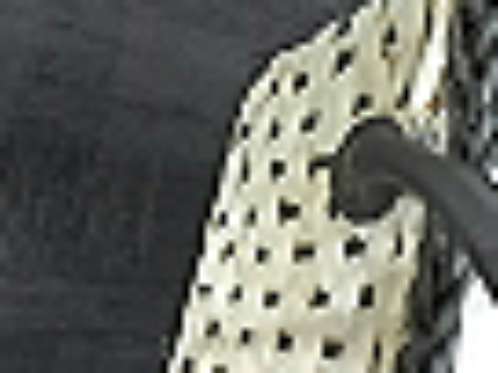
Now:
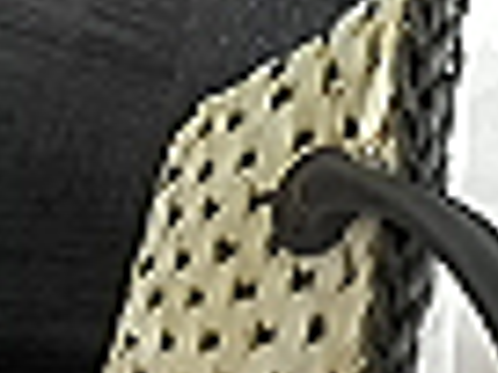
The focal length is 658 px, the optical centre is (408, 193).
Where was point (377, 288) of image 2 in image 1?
moved
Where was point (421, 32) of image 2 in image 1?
moved
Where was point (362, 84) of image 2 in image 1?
moved
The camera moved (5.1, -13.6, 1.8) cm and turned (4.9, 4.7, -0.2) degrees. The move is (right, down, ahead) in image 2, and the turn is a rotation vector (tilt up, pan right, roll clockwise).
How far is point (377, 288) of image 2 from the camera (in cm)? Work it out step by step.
In image 1: it moved, so can't triangulate
Estimated depth ≈ 15.5 cm
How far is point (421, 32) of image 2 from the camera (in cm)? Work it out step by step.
In image 1: it moved, so can't triangulate
Estimated depth ≈ 18.5 cm
